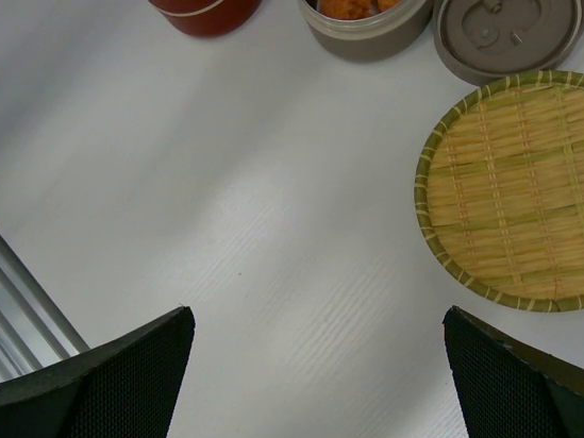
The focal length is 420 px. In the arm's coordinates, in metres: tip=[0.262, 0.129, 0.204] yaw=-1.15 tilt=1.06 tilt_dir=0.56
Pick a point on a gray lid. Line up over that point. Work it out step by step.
Gray lid: pixel (488, 39)
Spot straight below the gripper: (375, 322)
Offset right in the image ~ 0.097 m
Offset up in the image ~ 0.227 m
Image right, in the arm's axes = (cos(yaw), sin(yaw)) = (cos(-1.15), sin(-1.15)) = (0.408, -0.913)
Image up, in the arm's axes = (-sin(yaw), cos(yaw)) = (0.913, 0.408)
Move = offset right * image right + offset up * image up = 0.097 * (0.408, -0.913) + 0.227 * (0.913, 0.408) = (0.247, 0.004) m
Target = tip + move = (0.262, 0.129) + (0.247, 0.004) = (0.509, 0.133) m
Distance to move = sqrt(0.247**2 + 0.004**2) = 0.247 m
Lined up already (within 0.02 m)? 0.247 >= 0.02, so no
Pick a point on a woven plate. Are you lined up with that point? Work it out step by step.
Woven plate: pixel (540, 186)
Spot straight below the gripper: (375, 322)
Offset right in the image ~ 0.126 m
Offset up in the image ~ 0.100 m
Image right, in the arm's axes = (cos(yaw), sin(yaw)) = (cos(-1.15), sin(-1.15)) = (0.408, -0.913)
Image up, in the arm's axes = (-sin(yaw), cos(yaw)) = (0.913, 0.408)
Move = offset right * image right + offset up * image up = 0.126 * (0.408, -0.913) + 0.100 * (0.913, 0.408) = (0.143, -0.074) m
Target = tip + move = (0.262, 0.129) + (0.143, -0.074) = (0.405, 0.055) m
Distance to move = sqrt(0.143**2 + (-0.074)**2) = 0.161 m
Lined up (within 0.02 m)? 0.161 >= 0.02, so no
